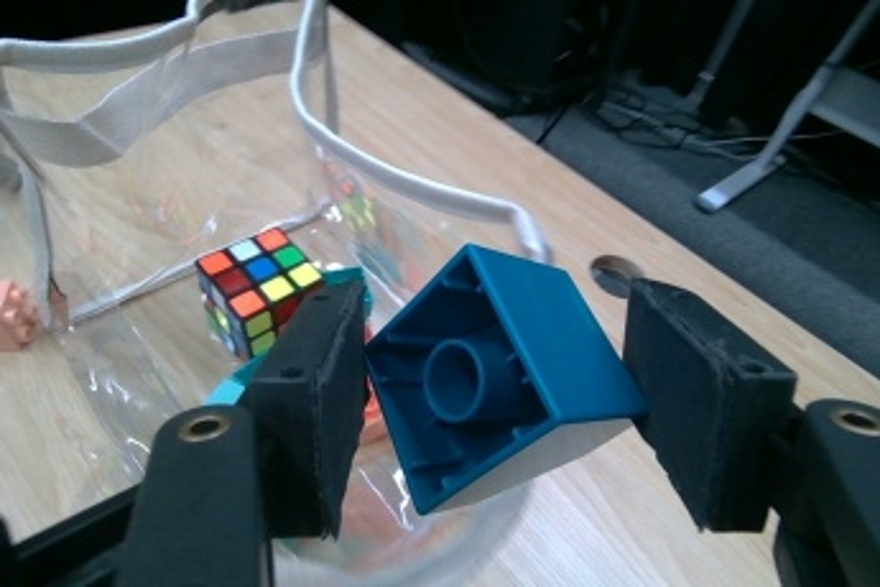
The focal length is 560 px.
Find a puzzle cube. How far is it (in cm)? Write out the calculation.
Position in the image: (258, 274)
Endpoints: (212, 325), (292, 246)
Span in the image = √((292 - 212)² + (325 - 246)²) = 112 px
Physical span ≈ 7.0 cm
Distance = focal length · physical span / span in the image = 560 · 7.0 / 112 = 35.0 cm
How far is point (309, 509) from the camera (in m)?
0.069
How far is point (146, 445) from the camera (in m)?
0.305
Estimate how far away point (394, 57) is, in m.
0.648
